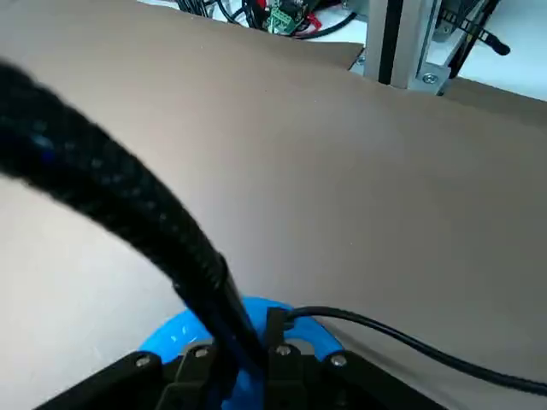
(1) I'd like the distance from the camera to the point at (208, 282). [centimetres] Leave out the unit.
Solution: 6.7
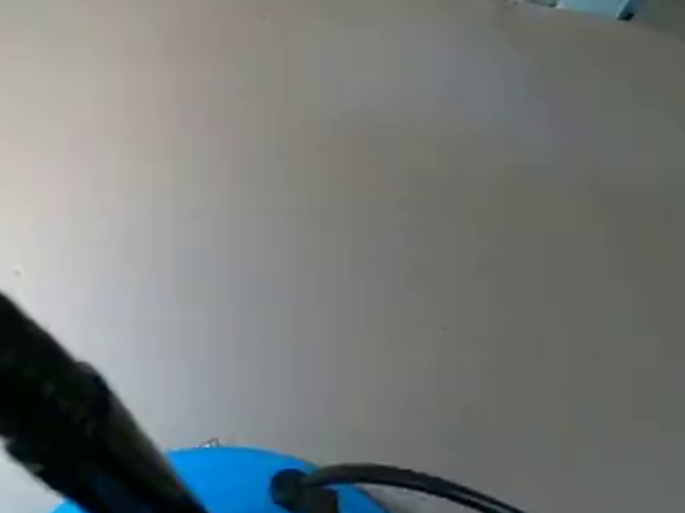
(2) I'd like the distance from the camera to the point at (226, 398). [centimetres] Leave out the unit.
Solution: 21.1
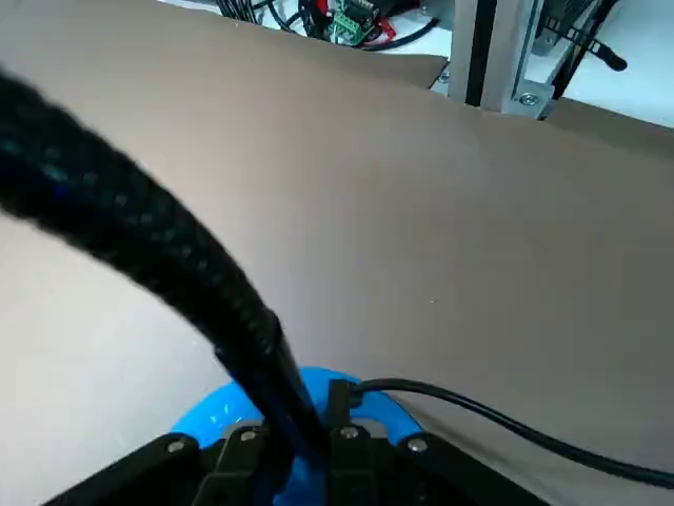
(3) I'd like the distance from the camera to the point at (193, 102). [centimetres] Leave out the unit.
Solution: 33.5
